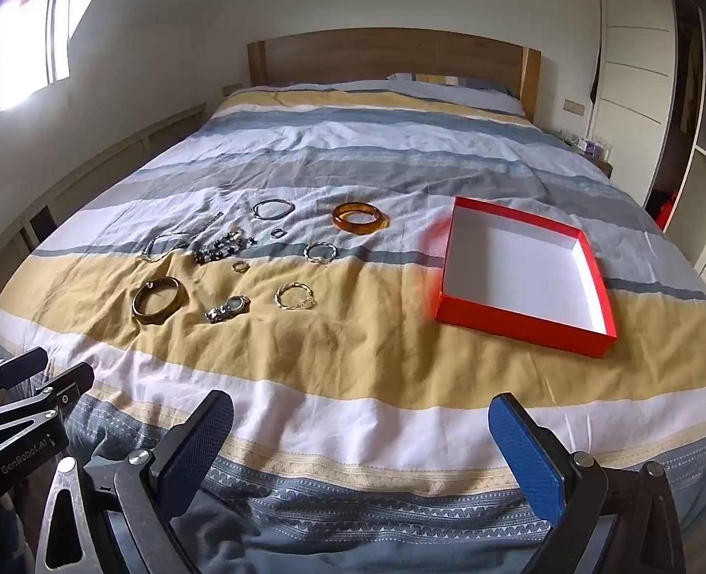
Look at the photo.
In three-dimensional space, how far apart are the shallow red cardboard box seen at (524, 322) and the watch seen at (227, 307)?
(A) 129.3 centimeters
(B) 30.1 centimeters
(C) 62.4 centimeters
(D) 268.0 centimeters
B
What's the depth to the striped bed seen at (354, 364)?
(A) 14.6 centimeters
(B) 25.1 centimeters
B
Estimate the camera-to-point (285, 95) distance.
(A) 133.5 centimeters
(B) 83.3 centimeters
A
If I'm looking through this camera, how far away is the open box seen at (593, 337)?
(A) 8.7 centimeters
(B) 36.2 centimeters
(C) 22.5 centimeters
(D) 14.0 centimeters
C
